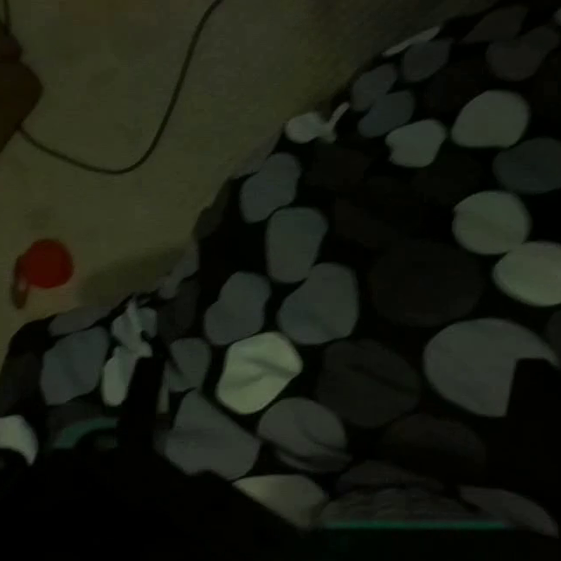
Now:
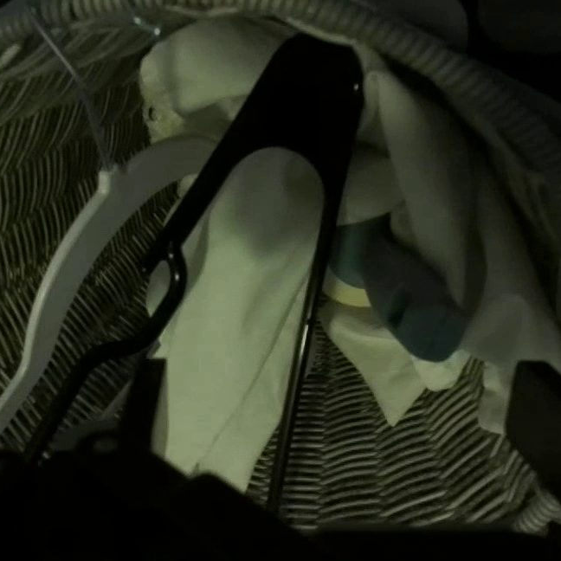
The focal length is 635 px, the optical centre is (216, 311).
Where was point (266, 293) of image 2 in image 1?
out of view
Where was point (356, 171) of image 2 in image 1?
out of view
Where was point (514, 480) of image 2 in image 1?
out of view
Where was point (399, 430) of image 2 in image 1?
out of view
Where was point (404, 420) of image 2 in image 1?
out of view
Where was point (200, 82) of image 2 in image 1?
out of view
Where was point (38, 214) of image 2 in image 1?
out of view
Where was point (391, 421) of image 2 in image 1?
out of view
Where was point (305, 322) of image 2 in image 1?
out of view
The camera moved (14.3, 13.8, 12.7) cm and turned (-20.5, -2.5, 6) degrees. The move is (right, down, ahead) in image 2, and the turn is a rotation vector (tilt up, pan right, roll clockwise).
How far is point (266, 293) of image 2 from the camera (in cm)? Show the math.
Same point in image 1: out of view, so can't triangulate
Estimated depth ≈ 25.6 cm
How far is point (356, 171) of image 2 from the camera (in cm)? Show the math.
Same point in image 1: out of view, so can't triangulate
Estimated depth ≈ 26.7 cm
